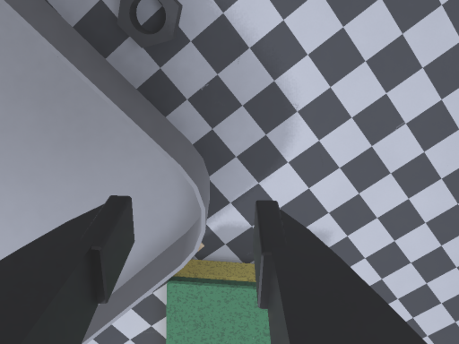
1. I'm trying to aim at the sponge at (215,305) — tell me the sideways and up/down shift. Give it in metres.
0.00m right, 0.10m down
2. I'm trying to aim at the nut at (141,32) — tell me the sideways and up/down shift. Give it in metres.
0.03m left, 0.05m up
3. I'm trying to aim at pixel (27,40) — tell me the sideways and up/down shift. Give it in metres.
0.09m left, 0.04m up
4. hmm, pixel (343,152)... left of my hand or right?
Right
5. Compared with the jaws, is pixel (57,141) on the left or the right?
Left
